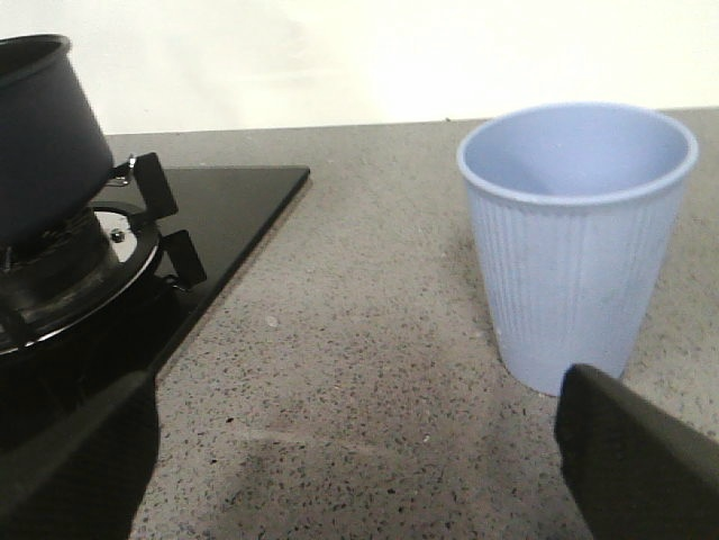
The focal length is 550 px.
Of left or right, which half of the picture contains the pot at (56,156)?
left

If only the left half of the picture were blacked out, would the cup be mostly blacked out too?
no

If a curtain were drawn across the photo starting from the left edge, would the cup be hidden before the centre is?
no

